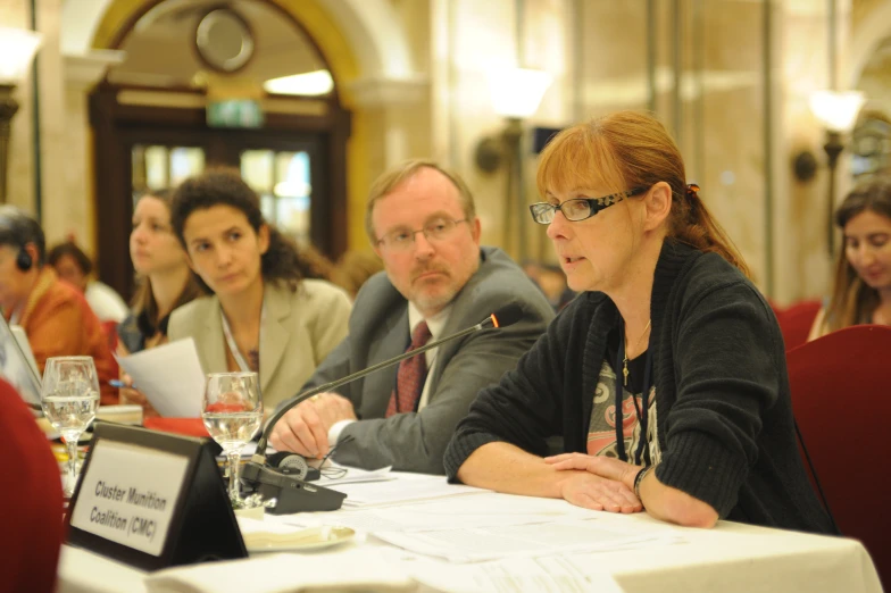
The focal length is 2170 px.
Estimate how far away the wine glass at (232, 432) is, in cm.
343.7
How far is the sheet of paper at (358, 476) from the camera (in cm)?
430.4
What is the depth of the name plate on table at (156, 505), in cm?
270.1
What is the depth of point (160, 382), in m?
5.355
